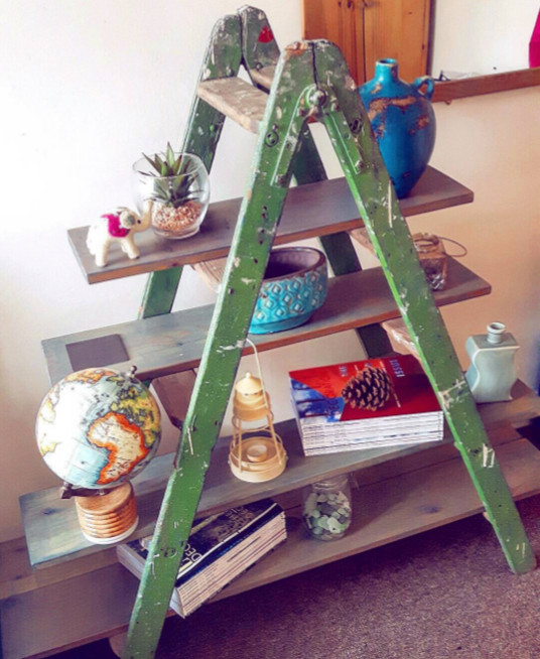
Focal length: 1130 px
What's the end-to-end length of the desk globe at pixel (x=99, y=446)?
Answer: 0.26 meters
Find the distance between the desk globe at pixel (x=99, y=446) and the camera.
Answer: 1.66 meters
Which lies at the greater depth: the glass terrarium bowl at pixel (x=173, y=195) or the white ceramic bottle at pixel (x=492, y=364)?
Answer: the white ceramic bottle
What's your best estimate of how long the white ceramic bottle at pixel (x=492, y=364) is?
Answer: 0.14 meters
need width of the desk globe at pixel (x=99, y=446)
Answer: 0.17 meters
Depth of the red magazine cover at pixel (x=335, y=377) from the viewer?
Answer: 1.98 meters
